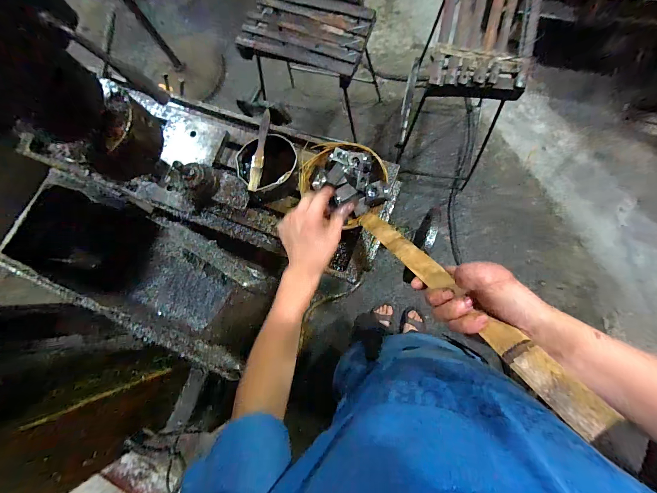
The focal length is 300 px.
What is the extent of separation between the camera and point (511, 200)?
139.1 centimetres

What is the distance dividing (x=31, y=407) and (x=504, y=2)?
1.262 m

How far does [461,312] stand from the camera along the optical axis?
291mm

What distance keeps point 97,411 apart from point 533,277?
1.617 metres

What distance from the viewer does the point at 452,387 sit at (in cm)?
32.5

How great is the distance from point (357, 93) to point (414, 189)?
0.559 m

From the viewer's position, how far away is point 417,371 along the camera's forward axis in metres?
0.382

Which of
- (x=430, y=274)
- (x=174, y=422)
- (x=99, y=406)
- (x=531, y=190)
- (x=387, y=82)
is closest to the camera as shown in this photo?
(x=430, y=274)

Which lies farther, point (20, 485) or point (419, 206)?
point (419, 206)

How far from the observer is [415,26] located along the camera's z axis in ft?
5.205

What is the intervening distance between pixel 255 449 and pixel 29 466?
12.66 inches

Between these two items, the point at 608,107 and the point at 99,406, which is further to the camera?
the point at 608,107

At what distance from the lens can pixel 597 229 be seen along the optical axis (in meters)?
1.287

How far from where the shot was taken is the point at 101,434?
488mm

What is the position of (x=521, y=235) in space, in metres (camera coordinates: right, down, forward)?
(0.900, -0.051, 1.394)

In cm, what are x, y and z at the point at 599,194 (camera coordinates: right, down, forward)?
(123.0, -23.6, 135.8)

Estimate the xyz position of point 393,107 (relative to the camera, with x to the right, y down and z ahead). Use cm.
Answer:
(33.3, -71.0, 152.5)

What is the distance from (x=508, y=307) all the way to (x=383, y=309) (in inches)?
44.27

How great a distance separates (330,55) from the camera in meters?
0.956

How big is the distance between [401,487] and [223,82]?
201.5cm

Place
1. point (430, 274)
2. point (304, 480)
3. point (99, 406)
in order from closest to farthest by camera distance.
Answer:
point (304, 480) < point (430, 274) < point (99, 406)

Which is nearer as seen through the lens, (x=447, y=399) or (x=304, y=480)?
(x=304, y=480)

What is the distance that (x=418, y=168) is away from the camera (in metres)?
1.477
